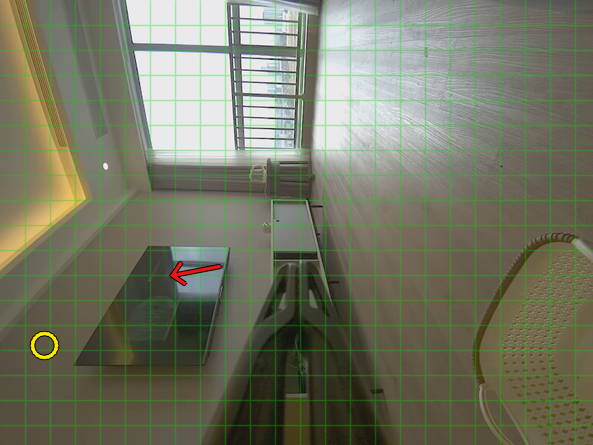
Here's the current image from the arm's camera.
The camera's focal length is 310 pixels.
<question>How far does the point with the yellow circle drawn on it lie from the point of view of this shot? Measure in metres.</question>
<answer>I'd estimate 1.88 meters.</answer>
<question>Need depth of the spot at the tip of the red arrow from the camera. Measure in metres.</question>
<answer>Approximately 2.31 meters.</answer>
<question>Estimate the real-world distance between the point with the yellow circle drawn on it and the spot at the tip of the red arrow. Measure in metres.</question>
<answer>About 0.87 meters apart.</answer>
